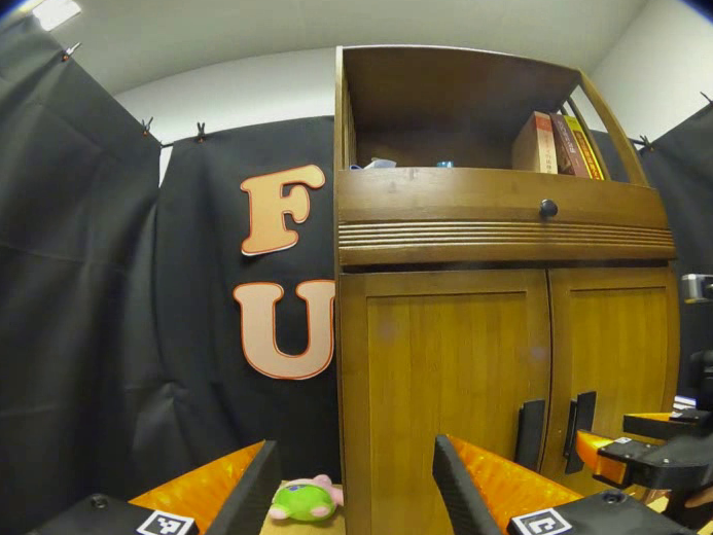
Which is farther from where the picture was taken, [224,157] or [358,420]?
[224,157]

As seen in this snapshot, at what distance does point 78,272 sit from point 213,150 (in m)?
0.736

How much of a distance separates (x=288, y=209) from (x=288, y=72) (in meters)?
1.092

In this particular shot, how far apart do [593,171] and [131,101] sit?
2.454 metres

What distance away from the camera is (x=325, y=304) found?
946mm

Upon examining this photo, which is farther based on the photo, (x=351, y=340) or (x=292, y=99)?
(x=292, y=99)

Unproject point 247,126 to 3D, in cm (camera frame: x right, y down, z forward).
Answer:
(-41.9, -63.4, 113.0)

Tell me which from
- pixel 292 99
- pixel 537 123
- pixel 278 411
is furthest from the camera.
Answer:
pixel 292 99

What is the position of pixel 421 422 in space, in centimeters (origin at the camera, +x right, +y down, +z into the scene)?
(8.5, 22.6, 37.7)

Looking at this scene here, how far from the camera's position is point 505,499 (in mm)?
75

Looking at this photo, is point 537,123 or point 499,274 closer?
point 499,274

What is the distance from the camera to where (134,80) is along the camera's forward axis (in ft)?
5.218

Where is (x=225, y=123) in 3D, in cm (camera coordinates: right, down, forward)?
(-53.5, -68.7, 117.5)

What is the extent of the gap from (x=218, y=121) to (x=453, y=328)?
131.5 centimetres

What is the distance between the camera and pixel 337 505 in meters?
0.599

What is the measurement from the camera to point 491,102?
75.6 cm

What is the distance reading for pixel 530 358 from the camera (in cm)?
38.5

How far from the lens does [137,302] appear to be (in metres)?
0.793

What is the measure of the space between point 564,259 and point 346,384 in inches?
14.31

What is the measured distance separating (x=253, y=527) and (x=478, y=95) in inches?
39.01

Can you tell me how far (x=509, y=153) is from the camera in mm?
875

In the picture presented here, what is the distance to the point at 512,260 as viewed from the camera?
410mm

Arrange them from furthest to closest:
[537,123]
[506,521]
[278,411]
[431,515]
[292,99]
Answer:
[292,99]
[278,411]
[537,123]
[431,515]
[506,521]
